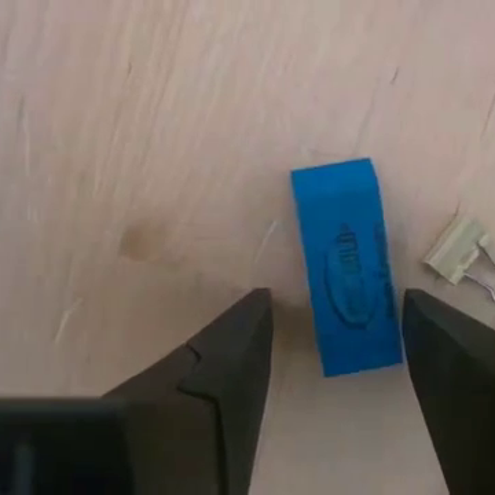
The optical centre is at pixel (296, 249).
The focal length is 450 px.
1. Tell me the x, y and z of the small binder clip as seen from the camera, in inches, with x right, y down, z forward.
1.6, -0.1, 4.3
